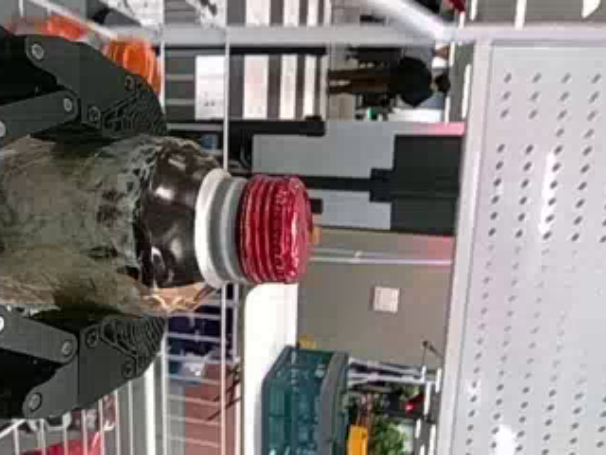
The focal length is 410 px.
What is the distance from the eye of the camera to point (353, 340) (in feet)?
7.112

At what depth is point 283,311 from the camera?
153.0 centimetres

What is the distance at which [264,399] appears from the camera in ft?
4.438

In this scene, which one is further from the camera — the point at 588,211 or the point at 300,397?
the point at 300,397

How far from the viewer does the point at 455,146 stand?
1.349 metres

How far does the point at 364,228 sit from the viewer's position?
212.7 cm

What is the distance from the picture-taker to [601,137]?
0.361 metres

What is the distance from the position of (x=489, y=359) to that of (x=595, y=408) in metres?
0.112

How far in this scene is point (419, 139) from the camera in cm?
137.8

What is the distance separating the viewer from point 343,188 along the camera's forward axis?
1.331 meters

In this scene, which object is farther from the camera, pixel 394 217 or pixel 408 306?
pixel 408 306

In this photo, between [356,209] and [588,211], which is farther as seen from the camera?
[356,209]

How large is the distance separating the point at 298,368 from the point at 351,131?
47.04 inches

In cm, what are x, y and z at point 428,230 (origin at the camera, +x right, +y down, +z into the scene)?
(42.8, 1.0, 138.1)

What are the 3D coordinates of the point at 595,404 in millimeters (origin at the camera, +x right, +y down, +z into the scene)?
(291, 176, 396)

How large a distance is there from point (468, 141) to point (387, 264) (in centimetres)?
173.7

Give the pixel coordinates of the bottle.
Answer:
(275, 230)

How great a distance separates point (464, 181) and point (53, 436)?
59.4 centimetres
